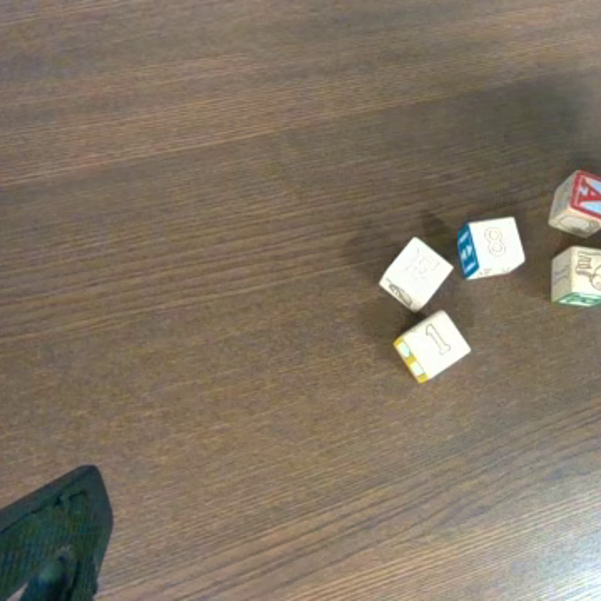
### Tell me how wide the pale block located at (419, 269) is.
3.0cm

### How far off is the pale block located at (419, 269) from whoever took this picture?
32.6cm

